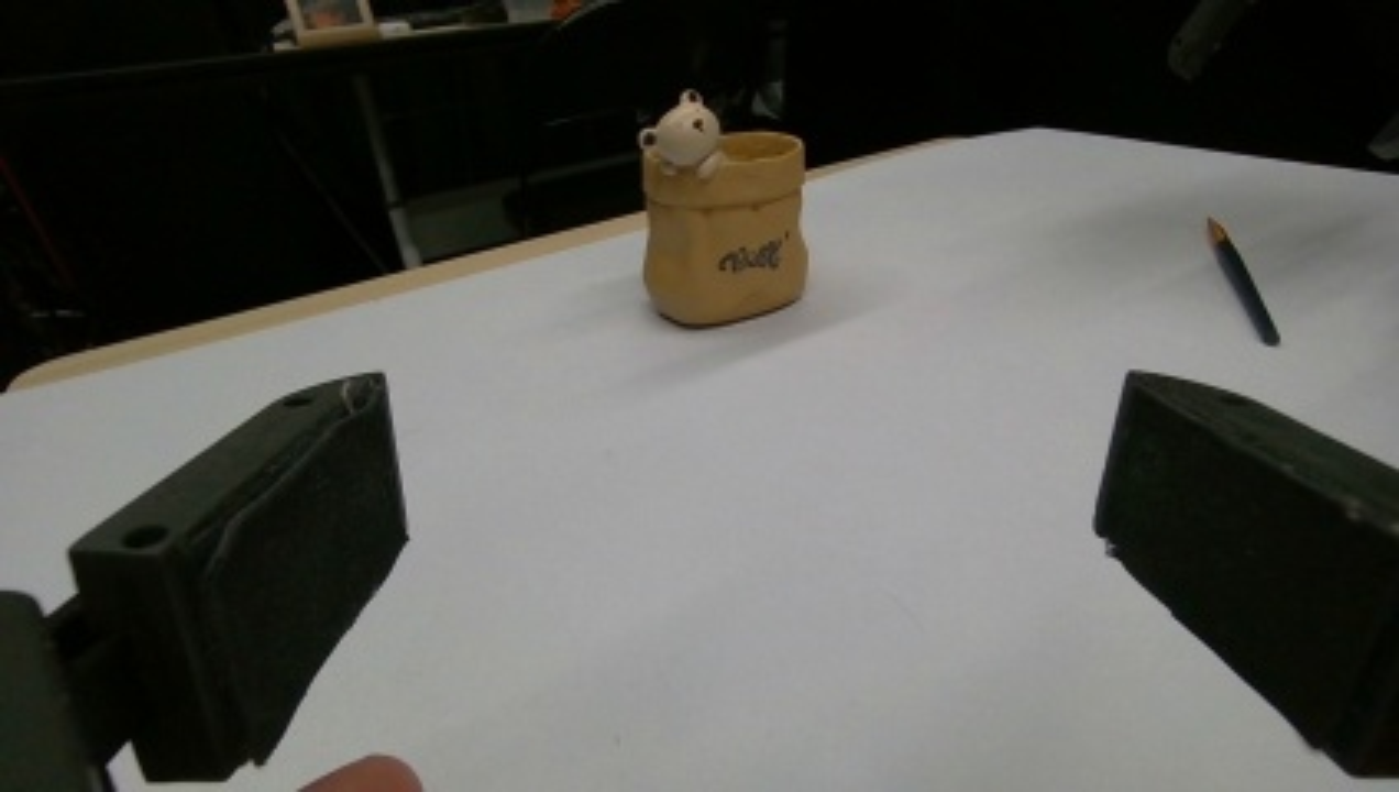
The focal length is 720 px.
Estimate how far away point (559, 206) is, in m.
1.353
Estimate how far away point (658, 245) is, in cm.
34.6
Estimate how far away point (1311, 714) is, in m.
0.068
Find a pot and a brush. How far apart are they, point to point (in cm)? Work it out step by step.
Pot: at (720, 232), depth ~ 32.8 cm
Brush: at (1242, 278), depth ~ 33.9 cm
Offset across the image ~ 25.0 cm
Depth offset = 33.9 - 32.8 = 1.1 cm
Straight-line distance = sqrt(offset across the image**2 + depth offset**2) = sqrt(25.0**2 + 1.1**2) = 25.0 cm
